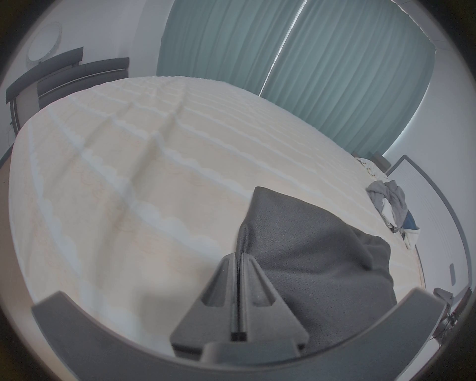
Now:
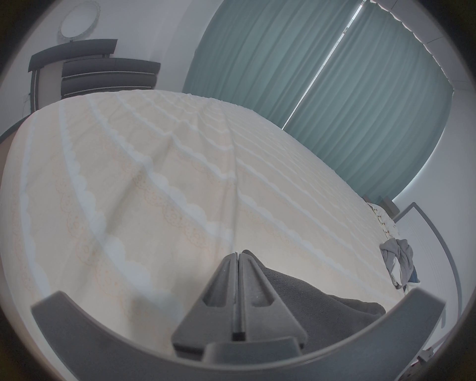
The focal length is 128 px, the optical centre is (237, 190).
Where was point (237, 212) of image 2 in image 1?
[172, 131]
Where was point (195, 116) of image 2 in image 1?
[156, 89]
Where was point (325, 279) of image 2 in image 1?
[264, 180]
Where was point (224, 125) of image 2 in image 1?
[183, 91]
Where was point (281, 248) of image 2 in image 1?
[209, 150]
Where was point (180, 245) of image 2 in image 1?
[124, 145]
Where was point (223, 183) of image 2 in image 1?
[166, 118]
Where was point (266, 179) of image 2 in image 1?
[211, 118]
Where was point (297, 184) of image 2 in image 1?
[250, 123]
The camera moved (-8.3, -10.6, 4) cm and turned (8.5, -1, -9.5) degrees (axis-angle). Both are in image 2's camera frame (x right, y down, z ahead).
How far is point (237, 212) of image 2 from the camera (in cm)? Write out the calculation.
In image 1: (172, 131)
Lens distortion: too large to triangulate
Estimated depth ≈ 15.0 cm
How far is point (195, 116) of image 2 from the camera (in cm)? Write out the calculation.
In image 1: (156, 89)
Lens distortion: too large to triangulate
Estimated depth ≈ 29.8 cm
